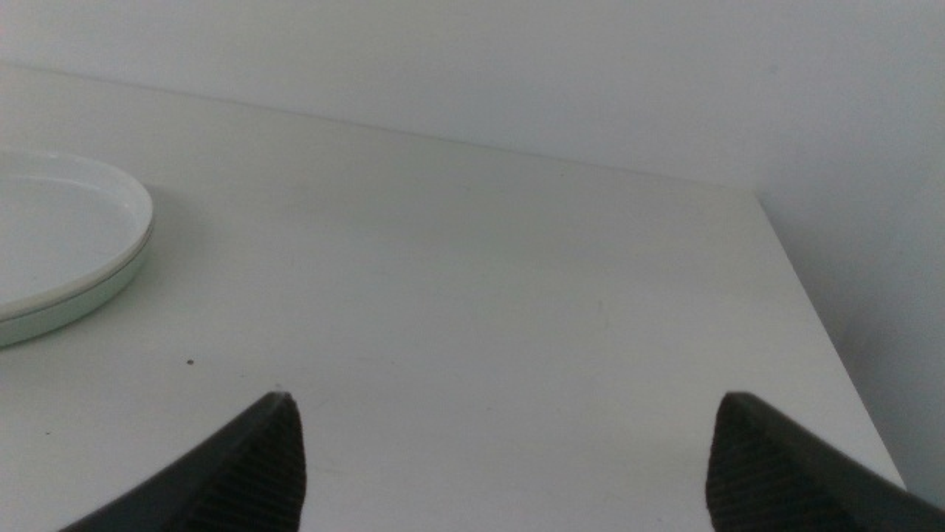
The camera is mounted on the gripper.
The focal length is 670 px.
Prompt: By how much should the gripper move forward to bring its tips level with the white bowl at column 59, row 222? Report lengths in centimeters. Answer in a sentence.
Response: Looking down the gripper's axis, the fingertips are behind the white bowl at column 59, row 222 by 29.9 centimeters.

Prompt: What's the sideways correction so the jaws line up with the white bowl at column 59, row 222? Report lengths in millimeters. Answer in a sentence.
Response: To line the gripper up with the white bowl at column 59, row 222, it needs to move 265 millimeters left.

